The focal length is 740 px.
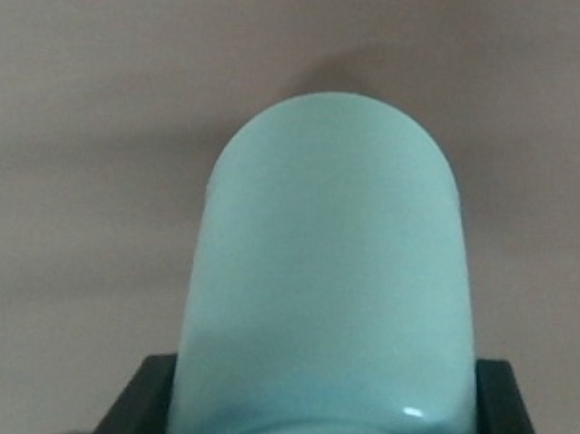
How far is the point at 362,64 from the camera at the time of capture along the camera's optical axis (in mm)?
223

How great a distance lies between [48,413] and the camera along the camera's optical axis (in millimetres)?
313

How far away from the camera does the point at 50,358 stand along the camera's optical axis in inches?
11.70

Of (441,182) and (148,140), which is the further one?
(148,140)

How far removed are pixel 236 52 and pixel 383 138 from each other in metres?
0.069

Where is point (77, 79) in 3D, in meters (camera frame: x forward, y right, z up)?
(0.234, -0.065, 0.043)

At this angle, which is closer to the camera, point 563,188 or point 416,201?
point 416,201

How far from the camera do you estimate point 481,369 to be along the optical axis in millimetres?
147

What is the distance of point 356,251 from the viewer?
0.147 meters

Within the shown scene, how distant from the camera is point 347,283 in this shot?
0.140 meters

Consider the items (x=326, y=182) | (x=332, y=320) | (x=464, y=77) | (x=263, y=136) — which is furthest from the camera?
(x=464, y=77)

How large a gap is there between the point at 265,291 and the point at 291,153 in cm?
4.3

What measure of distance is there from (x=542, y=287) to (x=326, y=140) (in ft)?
0.420

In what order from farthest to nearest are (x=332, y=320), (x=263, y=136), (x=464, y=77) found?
(x=464, y=77)
(x=263, y=136)
(x=332, y=320)

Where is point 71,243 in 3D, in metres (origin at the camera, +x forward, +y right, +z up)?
(0.268, -0.074, -0.008)

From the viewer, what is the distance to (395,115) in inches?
7.32

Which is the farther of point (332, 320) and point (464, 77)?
point (464, 77)

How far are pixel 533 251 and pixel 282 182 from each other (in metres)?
0.125

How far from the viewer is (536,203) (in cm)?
24.4

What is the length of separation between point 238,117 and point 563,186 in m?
0.110

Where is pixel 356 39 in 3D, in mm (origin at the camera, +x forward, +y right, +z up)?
(219, 20, 54)

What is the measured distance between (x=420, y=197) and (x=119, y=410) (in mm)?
75

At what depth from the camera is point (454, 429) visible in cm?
12.7
